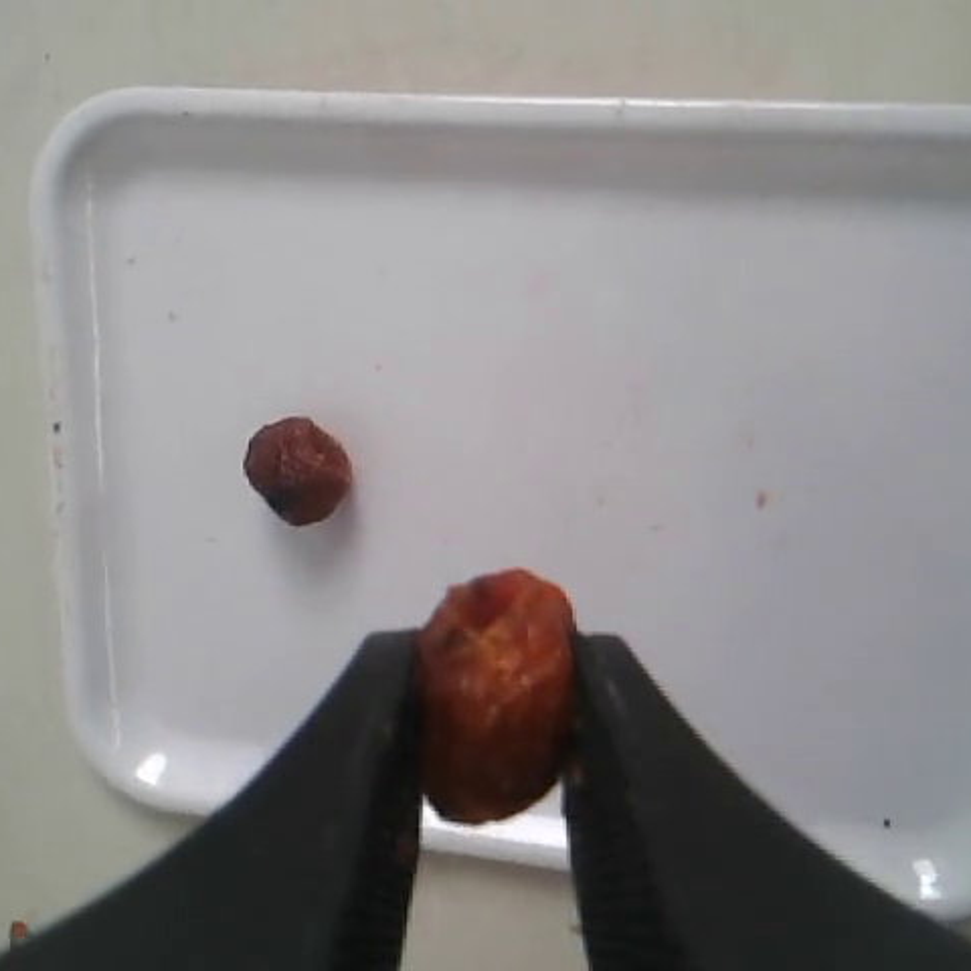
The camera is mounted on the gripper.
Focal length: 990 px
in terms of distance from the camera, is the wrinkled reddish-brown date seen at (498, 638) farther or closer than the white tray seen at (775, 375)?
closer

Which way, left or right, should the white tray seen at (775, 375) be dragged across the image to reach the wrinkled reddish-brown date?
left

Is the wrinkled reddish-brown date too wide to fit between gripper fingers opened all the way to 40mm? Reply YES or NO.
NO

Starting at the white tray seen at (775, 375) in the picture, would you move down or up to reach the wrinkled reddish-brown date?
down

